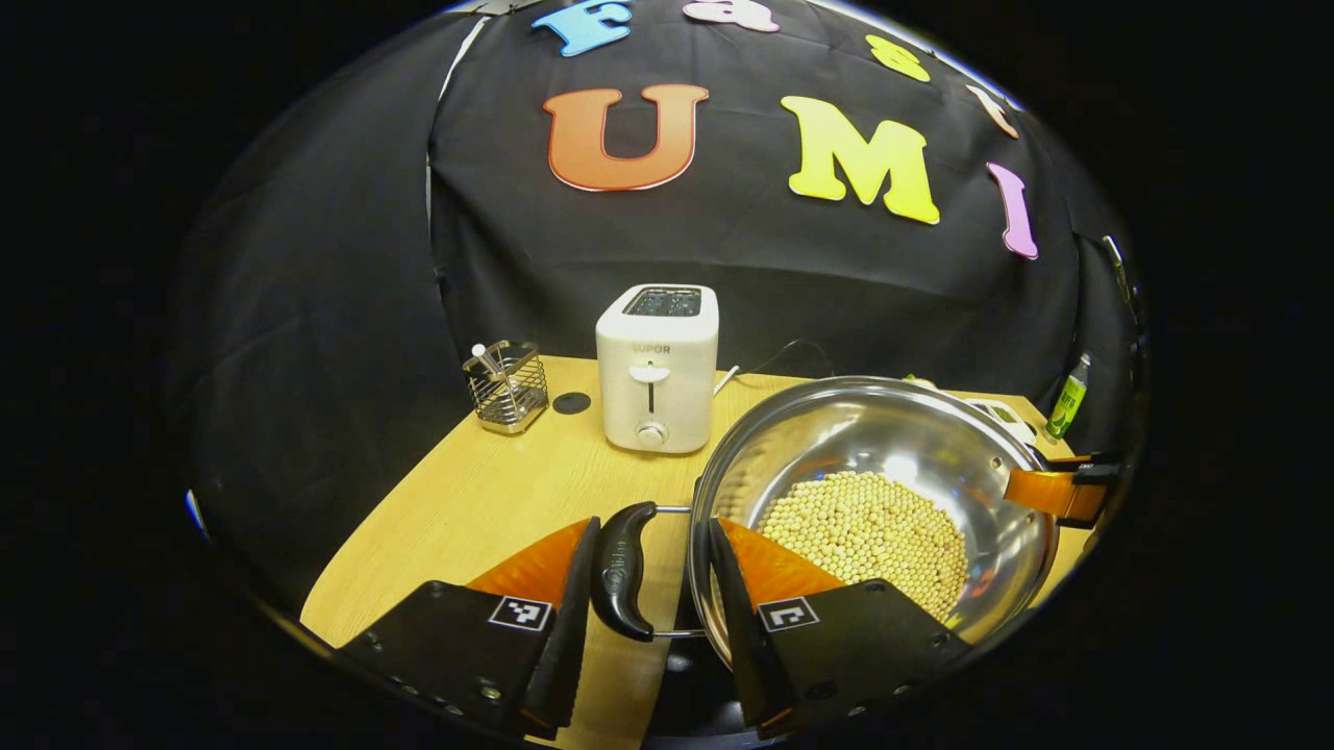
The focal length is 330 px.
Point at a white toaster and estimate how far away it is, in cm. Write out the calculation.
Position in the image: (660, 324)
Opposite edges: (598, 364), (715, 370)
Span in the image = sqrt((715 - 598)^2 + (370 - 364)^2) = 117 px
Physical span ≈ 11.3 cm
Depth = focal length * physical span / span in the image = 330 * 11.3 / 117 = 31.9 cm
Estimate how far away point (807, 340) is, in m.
0.608
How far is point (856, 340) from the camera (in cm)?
59.5
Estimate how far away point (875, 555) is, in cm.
15.9
